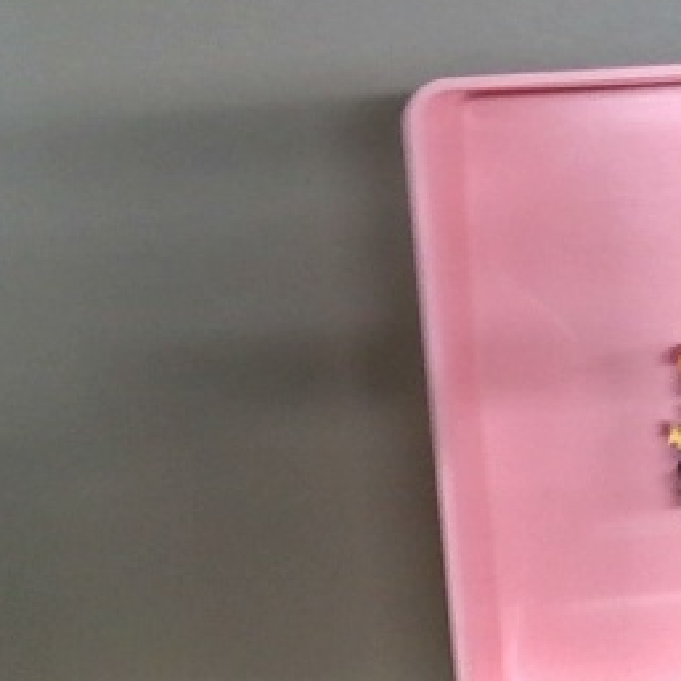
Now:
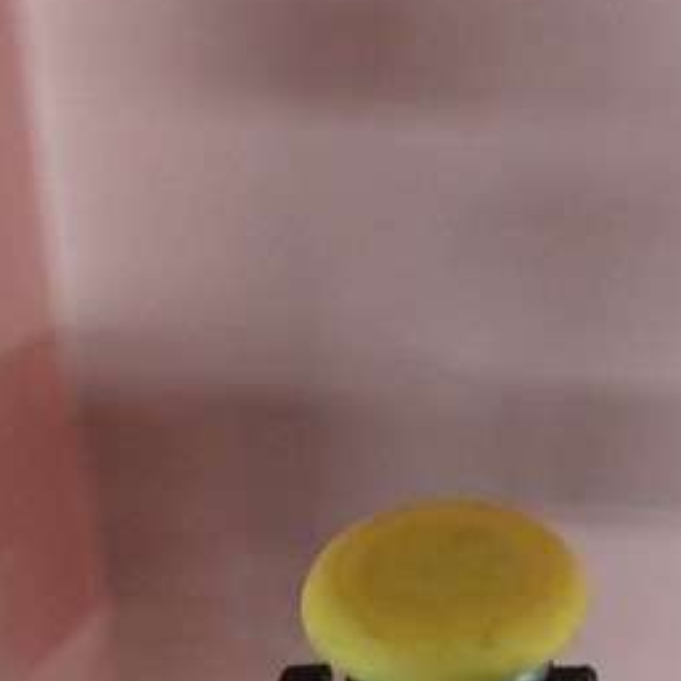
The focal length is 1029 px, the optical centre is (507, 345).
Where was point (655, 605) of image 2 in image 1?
out of view
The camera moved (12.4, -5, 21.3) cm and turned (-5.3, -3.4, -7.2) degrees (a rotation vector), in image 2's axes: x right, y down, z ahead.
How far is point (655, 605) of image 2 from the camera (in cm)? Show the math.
Same point in image 1: out of view, so can't triangulate
Depth by eye: about 25.6 cm
